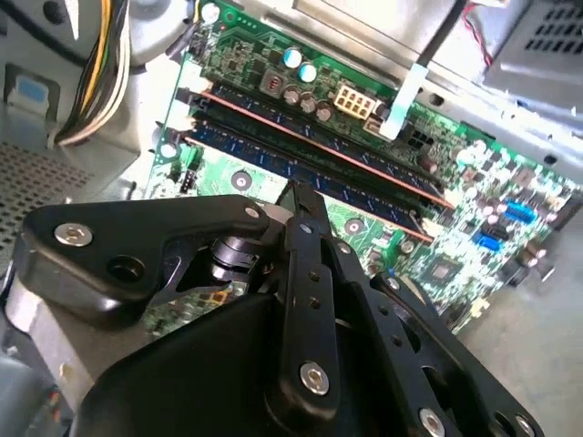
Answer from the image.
distance camera to the spot at pixel 442,292 - 25.4 cm
closer to camera (the metal drive cage near 537,36 vs the spot at pixel 146,348) - The spot at pixel 146,348
sensor-to-spot at pixel 122,104 distance - 19.5 cm
the spot at pixel 231,110 or the spot at pixel 485,178 farther away - The spot at pixel 485,178
the spot at pixel 412,157 distance from viewpoint - 20.3 cm
depth at the spot at pixel 540,209 - 22.1 cm
